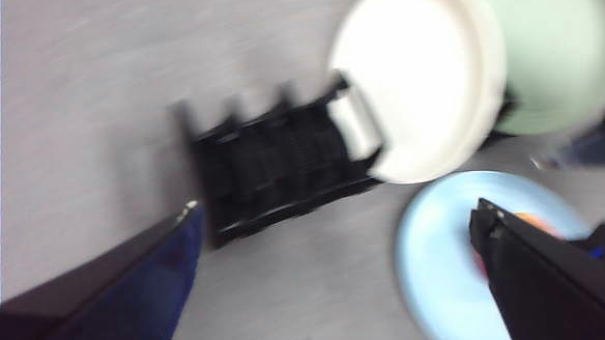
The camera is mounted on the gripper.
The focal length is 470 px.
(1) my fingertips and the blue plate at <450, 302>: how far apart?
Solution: 35.7cm
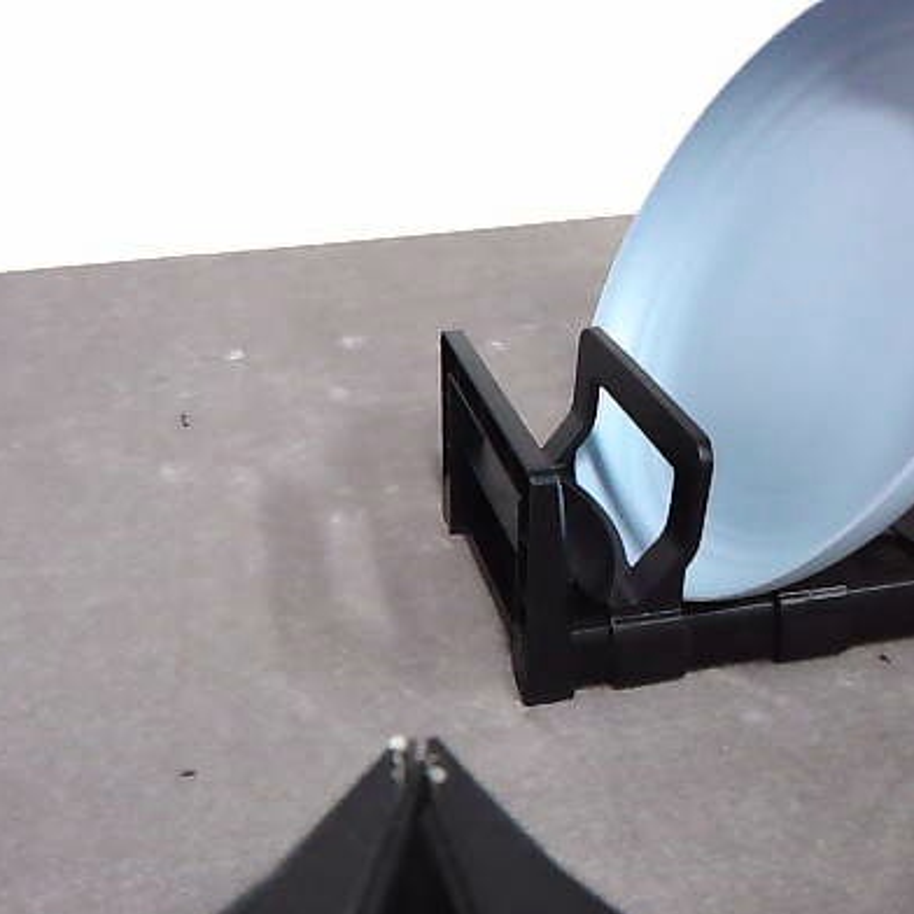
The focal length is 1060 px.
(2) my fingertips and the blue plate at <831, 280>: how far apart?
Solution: 27.3cm
